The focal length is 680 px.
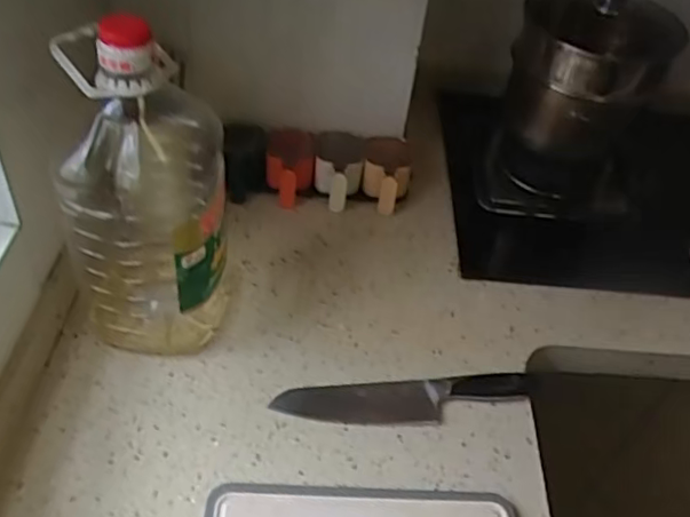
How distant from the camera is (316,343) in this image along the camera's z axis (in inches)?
30.47

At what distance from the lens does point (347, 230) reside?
906 millimetres

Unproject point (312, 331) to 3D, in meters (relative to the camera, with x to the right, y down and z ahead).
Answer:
(-0.037, 0.084, 0.788)

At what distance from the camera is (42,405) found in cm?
68.4

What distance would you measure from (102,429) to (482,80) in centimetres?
84.3

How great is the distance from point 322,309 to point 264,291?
0.07 metres

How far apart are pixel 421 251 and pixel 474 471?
0.32 metres

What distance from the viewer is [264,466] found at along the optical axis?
2.173 ft

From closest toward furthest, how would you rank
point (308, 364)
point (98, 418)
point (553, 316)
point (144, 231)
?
point (144, 231)
point (98, 418)
point (308, 364)
point (553, 316)

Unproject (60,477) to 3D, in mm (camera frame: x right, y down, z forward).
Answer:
(-266, 205, 636)

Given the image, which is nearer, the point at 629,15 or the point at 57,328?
the point at 57,328

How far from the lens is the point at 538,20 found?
872 mm

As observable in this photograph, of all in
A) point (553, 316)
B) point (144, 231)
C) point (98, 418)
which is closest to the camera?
point (144, 231)

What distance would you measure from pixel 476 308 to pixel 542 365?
0.10 m

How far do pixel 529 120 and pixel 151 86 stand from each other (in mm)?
512

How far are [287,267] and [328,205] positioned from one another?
12.5cm

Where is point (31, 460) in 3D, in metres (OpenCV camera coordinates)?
(-0.297, 0.191, 0.645)

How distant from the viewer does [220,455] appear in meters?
0.67

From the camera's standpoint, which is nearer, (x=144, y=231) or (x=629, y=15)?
(x=144, y=231)

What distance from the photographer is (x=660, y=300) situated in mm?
852

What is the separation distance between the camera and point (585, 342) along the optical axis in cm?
80.9

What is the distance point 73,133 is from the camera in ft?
2.33

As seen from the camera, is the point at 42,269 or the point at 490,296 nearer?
the point at 42,269
